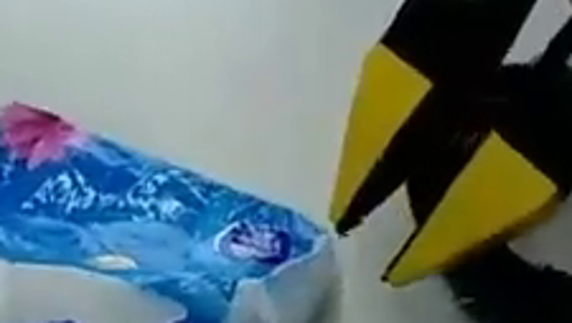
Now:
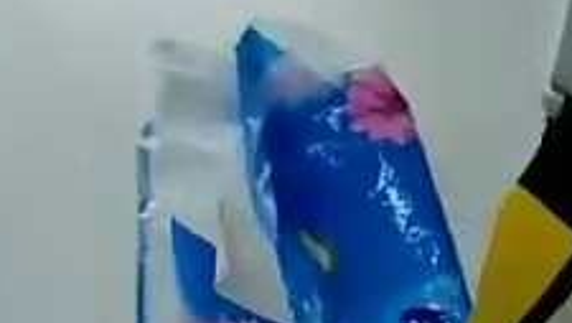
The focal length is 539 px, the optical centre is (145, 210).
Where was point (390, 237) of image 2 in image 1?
moved
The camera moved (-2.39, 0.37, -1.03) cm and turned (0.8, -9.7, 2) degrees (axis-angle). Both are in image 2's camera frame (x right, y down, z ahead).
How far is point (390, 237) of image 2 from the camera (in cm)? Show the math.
In image 1: it moved, so can't triangulate
Depth by eye ~ 15.3 cm
